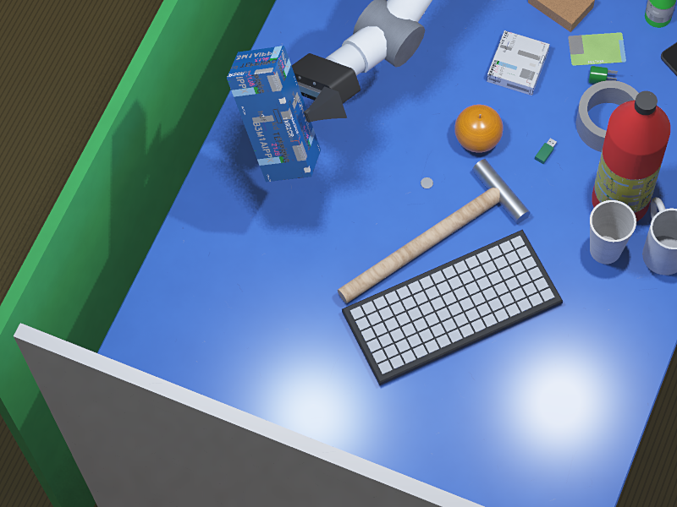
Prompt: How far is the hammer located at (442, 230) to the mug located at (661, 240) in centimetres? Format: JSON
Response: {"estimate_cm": 33}

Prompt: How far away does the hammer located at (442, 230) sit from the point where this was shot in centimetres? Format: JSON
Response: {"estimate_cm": 280}

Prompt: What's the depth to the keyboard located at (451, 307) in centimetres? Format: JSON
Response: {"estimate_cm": 276}

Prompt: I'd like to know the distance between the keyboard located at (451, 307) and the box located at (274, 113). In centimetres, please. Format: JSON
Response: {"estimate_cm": 40}

